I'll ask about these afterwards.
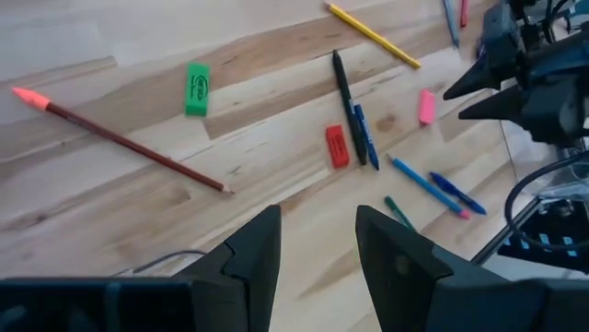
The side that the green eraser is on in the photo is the left.
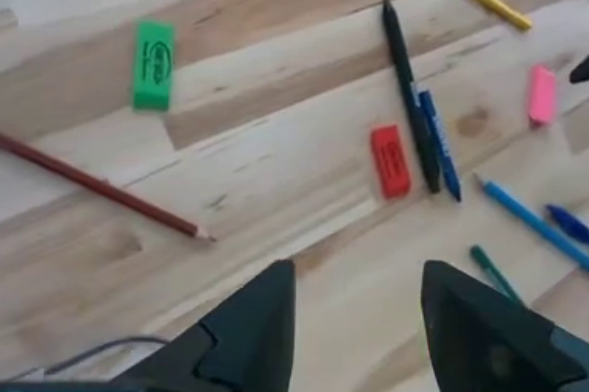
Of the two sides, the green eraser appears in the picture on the left.
